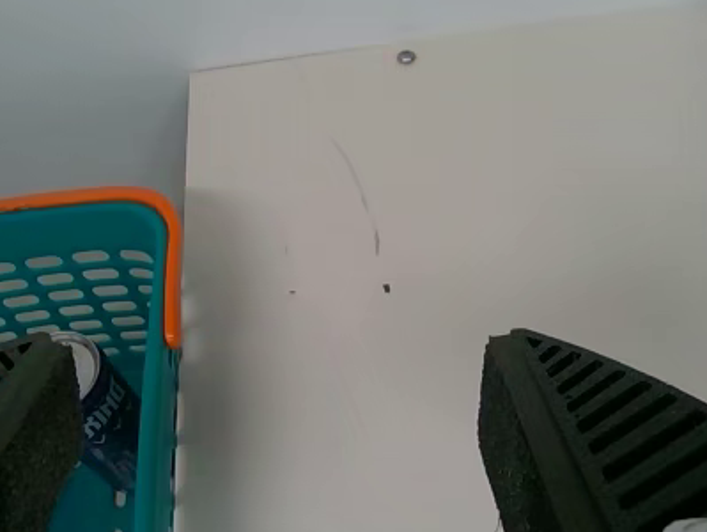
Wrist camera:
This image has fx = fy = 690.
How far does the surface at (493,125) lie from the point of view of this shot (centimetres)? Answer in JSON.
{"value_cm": 49.1}
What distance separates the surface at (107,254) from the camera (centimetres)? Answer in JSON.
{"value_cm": 45.6}
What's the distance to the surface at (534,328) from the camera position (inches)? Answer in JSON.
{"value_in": 15.8}
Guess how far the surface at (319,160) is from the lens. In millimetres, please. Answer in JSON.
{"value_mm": 485}
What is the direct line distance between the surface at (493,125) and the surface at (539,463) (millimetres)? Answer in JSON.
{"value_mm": 427}
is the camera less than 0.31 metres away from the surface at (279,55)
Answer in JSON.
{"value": false}
